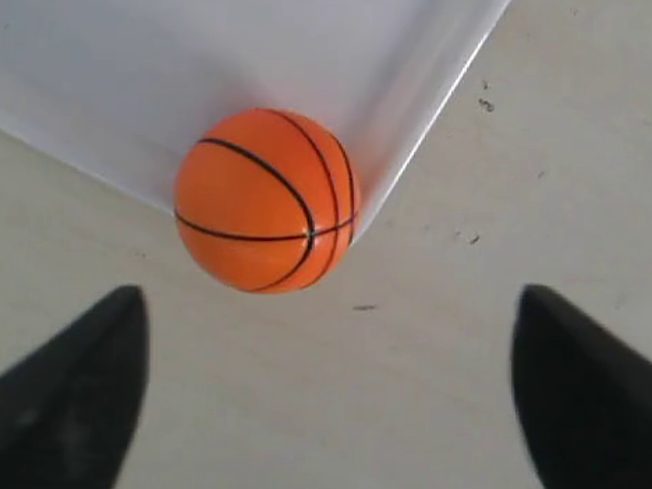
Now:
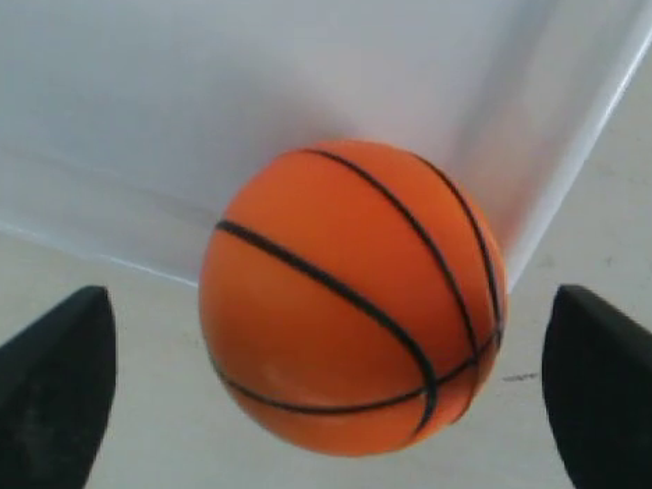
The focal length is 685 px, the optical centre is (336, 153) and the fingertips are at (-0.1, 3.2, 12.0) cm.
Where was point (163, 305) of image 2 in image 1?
[122, 222]
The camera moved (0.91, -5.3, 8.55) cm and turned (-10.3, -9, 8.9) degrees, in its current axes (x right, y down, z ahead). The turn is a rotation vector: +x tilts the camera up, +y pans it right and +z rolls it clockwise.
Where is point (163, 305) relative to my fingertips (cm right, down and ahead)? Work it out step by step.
Match in image 1: (122, 222)
Lens distortion: small
Corrected for the turn = (122, 222) rotated by (10.3, 9, -8.9) degrees = (239, 121)
Disparity in y = 121 - 305 = -184 px
Pixels from centre = 121 - 153 = -32 px
Depth = (focal length * move down - pixels from centre * move ahead) / disparity = (685 * (-5.3) - (-32) * 8.55) / (-184) = (-3630.5 - (-273.6)) / (-184) = -3356.9 / (-184) = 18.2 cm
Right of the camera = (x - centre x) * depth / focal length = (163 - 336) * 18.2 / 685 = -4.6 cm
Down from the camera = (y - centre y) * depth / focal length = (305 - 153) * 18.2 / 685 = 4.0 cm
Offset = (right, down, depth) - fingertips = (-4.6, 4.0, 18.2) - (-0.1, 3.2, 12.0) = (-4.5, 0.8, 6.2) cm
Would closing now pinch that exact spot? no
